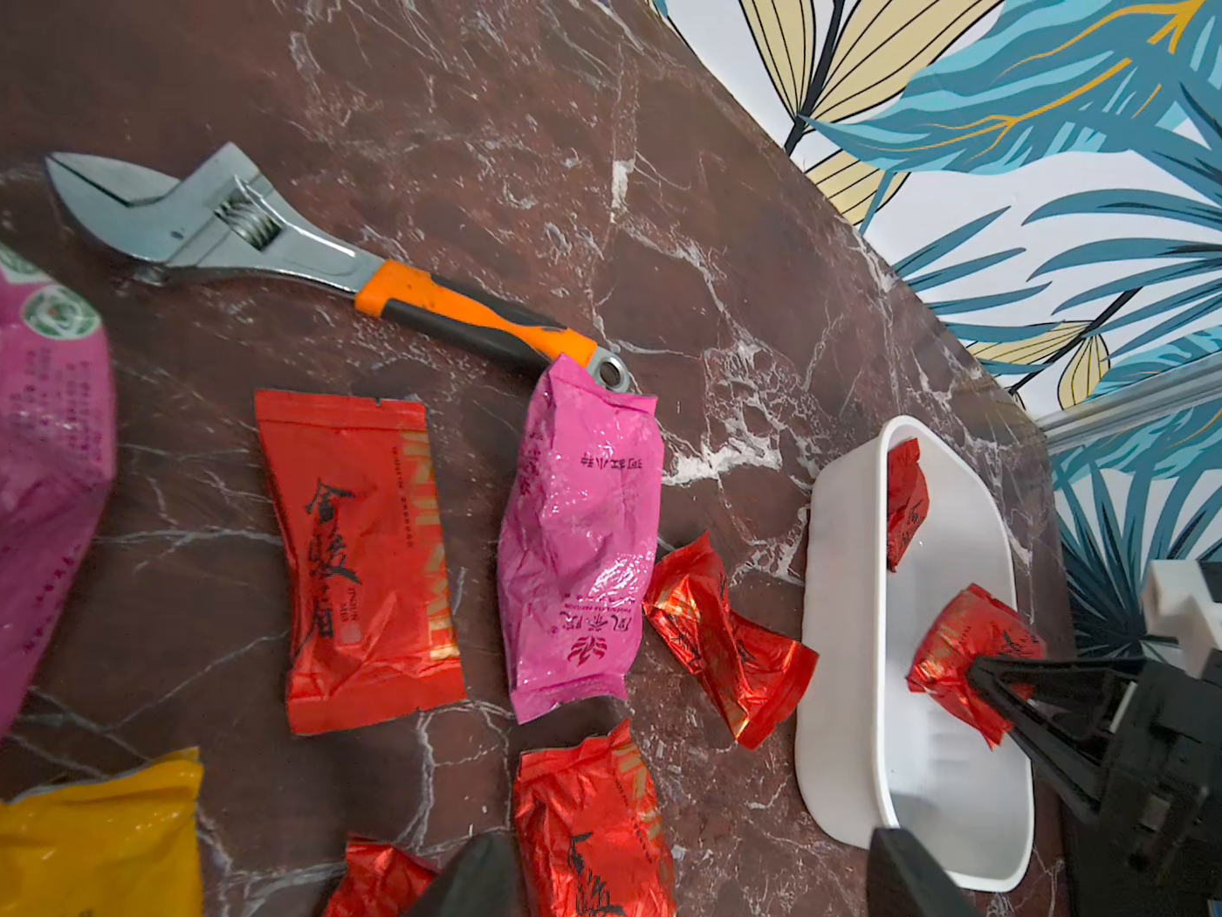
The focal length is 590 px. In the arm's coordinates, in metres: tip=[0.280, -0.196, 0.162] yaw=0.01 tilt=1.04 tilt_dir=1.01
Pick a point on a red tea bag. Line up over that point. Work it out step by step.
Red tea bag: pixel (587, 813)
Spot straight below the gripper: (388, 796)
Error right in the image ≈ 0.069 m
Error up in the image ≈ -0.008 m
Image right, in the arm's axes = (cos(yaw), sin(yaw)) = (cos(0.01), sin(0.01)) = (1.000, 0.010)
Image up, in the arm's axes = (-sin(yaw), cos(yaw)) = (-0.010, 1.000)
Move = error right × image right + error up × image up = 0.069 × (1.000, 0.010) + (-0.008) × (-0.010, 1.000) = (0.069, -0.007) m
Target = tip + move = (0.280, -0.196) + (0.069, -0.007) = (0.349, -0.203) m
Distance to move = √(0.069² + (-0.007)²) = 0.069 m
Lined up to begin with (within 0.02 m)? 0.069 ≥ 0.02, so no
